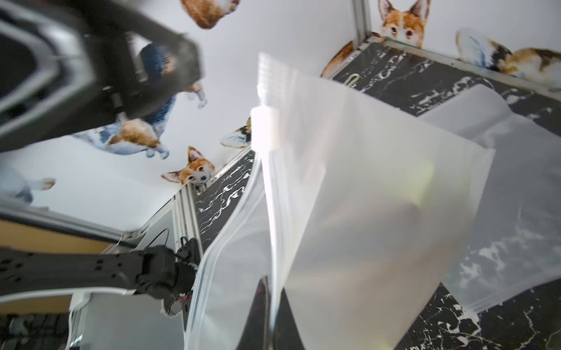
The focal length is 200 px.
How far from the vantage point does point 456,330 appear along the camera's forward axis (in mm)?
256

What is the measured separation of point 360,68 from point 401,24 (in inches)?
4.80

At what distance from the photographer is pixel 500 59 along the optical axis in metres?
0.365

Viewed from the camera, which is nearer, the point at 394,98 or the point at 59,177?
the point at 394,98

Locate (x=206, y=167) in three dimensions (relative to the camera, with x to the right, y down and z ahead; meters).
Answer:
(-0.233, -0.033, 0.698)

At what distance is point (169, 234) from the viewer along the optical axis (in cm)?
63.2

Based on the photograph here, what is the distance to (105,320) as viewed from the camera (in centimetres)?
60.2

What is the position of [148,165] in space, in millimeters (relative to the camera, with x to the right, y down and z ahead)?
(-381, -34, 605)

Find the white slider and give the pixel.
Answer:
(265,130)

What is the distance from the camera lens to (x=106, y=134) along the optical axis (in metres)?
0.507

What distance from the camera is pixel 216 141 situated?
0.646 meters

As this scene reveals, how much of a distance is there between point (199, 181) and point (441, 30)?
767 mm

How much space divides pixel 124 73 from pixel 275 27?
1.684 ft

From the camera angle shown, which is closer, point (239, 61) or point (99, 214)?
point (239, 61)

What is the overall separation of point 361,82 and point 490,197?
35.5cm

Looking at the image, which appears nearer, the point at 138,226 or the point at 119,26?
the point at 119,26

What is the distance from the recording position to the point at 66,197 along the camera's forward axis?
0.564 meters

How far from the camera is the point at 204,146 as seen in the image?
2.109ft
